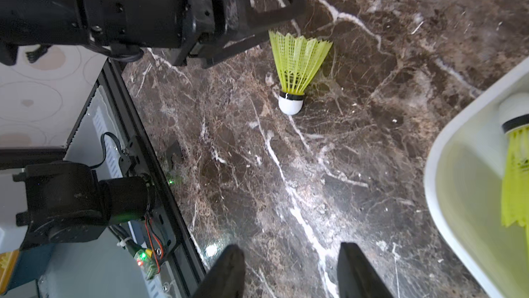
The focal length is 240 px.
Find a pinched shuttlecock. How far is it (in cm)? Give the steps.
Pixel: (300, 54)
Endpoints: (286, 114), (300, 36)
Apparent size = √((300 - 286)² + (114 - 36)²) = 79 px
Real size ≈ 7.6 cm
Depth = focal length · real size / apparent size = 240 · 7.6 / 79 = 23.1 cm
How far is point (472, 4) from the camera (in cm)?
19.9
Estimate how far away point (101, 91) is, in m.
0.520
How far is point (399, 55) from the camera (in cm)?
22.4
